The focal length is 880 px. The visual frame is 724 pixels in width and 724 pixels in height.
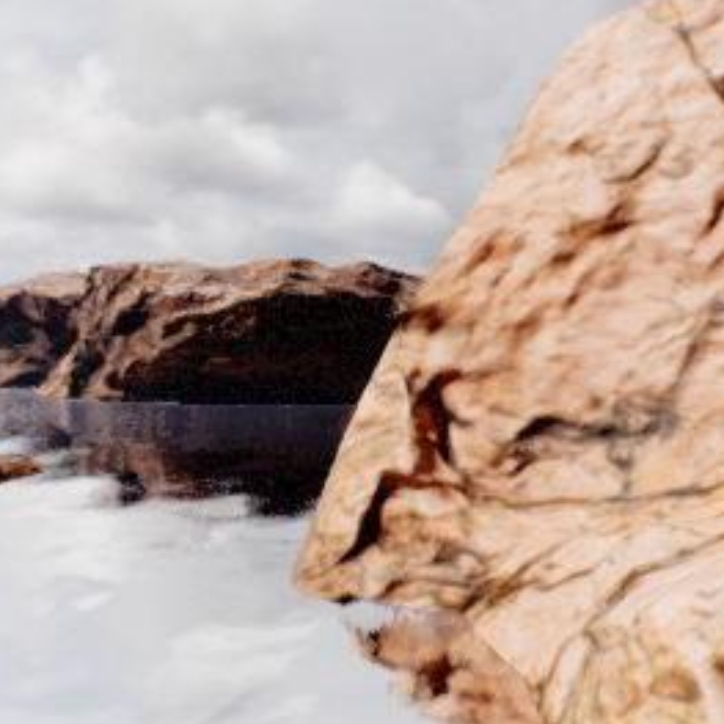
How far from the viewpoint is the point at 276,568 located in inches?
1467

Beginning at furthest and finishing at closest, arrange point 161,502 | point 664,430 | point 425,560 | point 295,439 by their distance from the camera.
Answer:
point 295,439, point 161,502, point 664,430, point 425,560

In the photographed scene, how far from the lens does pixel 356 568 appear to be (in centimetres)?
3357

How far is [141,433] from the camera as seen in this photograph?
244 ft

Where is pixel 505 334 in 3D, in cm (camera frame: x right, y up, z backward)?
(689, 135, -4225)

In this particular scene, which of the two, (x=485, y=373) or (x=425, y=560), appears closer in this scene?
(x=425, y=560)

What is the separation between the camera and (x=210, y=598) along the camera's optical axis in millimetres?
33549

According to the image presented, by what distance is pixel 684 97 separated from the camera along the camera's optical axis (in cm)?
4255

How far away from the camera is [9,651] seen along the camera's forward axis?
2869cm

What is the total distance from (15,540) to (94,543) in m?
3.89

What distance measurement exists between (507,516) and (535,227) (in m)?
15.0

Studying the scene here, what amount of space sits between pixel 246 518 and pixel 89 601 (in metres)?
13.1

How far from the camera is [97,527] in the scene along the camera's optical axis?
4408 centimetres

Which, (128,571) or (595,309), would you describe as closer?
(128,571)

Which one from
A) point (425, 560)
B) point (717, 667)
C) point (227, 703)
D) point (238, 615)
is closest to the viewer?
point (717, 667)

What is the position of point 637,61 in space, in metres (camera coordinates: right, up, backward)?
(14.22, 15.50, -45.05)

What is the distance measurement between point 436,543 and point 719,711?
17.3 m

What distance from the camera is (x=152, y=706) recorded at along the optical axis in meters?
24.7

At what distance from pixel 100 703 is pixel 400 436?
17.2 meters

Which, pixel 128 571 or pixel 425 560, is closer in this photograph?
pixel 425 560

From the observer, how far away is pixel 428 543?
34078 millimetres

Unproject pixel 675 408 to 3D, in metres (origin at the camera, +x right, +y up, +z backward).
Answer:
(13.10, -1.93, -36.75)

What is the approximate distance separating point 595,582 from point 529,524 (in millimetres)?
8852
